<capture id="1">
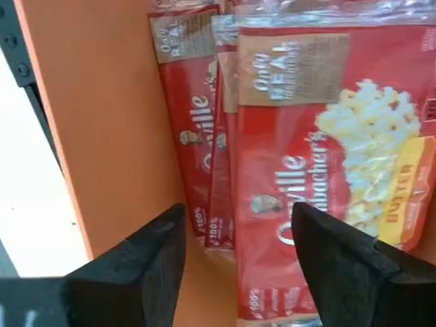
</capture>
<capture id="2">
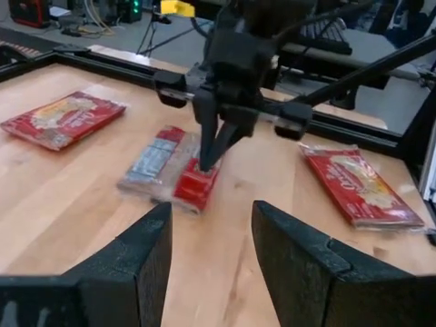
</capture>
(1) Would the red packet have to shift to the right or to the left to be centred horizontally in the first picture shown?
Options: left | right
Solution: left
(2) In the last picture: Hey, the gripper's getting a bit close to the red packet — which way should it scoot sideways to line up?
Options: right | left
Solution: left
